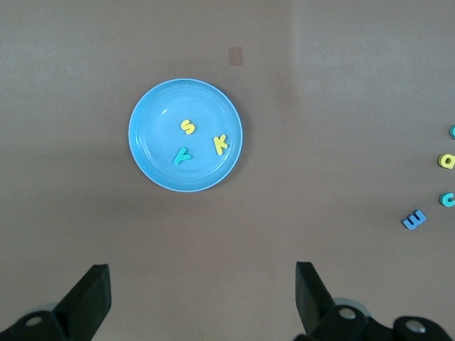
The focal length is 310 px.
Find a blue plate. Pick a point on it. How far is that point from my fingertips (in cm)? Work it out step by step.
Where the fingertips would meet: pixel (204, 269), depth ≈ 16.4 cm
Blue plate: pixel (181, 120), depth ≈ 55.8 cm
Ahead = object depth − fingertip depth = 55.8 − 16.4 = 39.4 cm
Right of the fingertips ≈ -6.5 cm
Down from the fingertips ≈ -11.5 cm
Straight-line distance = √(ahead² + right² + down²) = √(39.4² + (-6.5)² + (-11.5)²) = 41.6 cm
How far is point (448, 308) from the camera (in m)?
0.602
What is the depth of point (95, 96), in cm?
55.9
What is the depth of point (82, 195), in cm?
58.8
